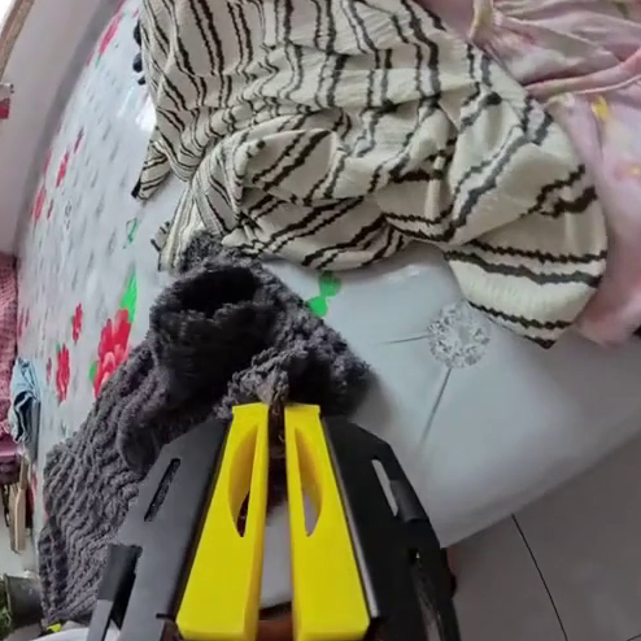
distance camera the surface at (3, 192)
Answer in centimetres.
I'd say 151.8 centimetres.
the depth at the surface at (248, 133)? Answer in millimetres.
About 242 millimetres.
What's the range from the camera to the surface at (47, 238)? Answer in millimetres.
Close to 1131 millimetres.
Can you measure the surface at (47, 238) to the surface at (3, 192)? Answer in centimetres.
Roughly 92.4 centimetres in a straight line.
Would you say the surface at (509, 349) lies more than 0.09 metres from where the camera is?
Yes
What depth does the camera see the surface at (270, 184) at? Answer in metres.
0.254 metres or so.
